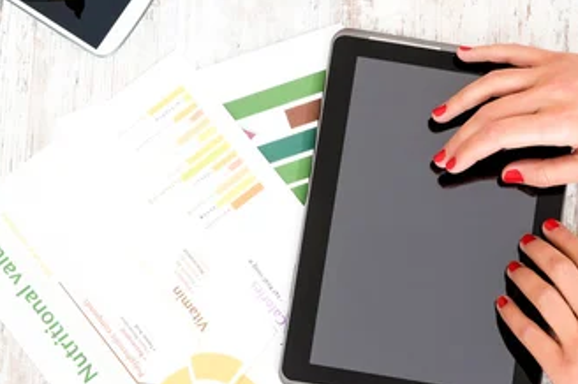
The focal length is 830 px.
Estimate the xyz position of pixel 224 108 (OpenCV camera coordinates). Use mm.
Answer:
(-55, -71, 714)

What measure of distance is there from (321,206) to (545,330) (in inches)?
7.9

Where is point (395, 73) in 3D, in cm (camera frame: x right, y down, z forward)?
(9, -10, 69)

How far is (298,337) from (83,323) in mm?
179

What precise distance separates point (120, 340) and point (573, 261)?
37cm

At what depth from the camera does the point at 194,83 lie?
0.71 metres

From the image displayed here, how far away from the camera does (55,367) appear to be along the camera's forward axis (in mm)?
675

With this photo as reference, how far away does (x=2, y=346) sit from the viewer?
68 cm

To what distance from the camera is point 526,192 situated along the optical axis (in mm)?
679

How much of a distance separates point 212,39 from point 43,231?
22cm

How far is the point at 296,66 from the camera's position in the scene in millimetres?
715

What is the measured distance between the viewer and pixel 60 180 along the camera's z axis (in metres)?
0.70

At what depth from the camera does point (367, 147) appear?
68cm

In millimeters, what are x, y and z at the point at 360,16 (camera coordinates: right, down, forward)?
(61, -150, 721)

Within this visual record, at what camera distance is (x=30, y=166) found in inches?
27.5

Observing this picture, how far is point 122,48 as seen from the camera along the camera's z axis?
0.71 m

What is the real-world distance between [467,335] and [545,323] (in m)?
0.07

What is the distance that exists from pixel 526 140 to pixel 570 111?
4 cm
